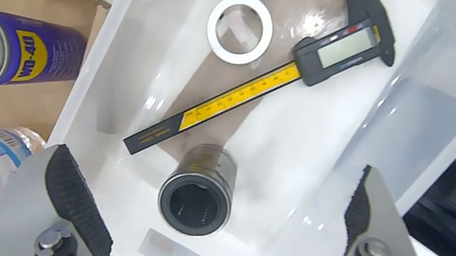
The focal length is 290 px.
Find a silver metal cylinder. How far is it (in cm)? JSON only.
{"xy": [194, 200], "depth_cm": 21.2}
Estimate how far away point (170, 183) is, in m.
0.196
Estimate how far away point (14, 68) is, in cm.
16.5
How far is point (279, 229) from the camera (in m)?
0.279
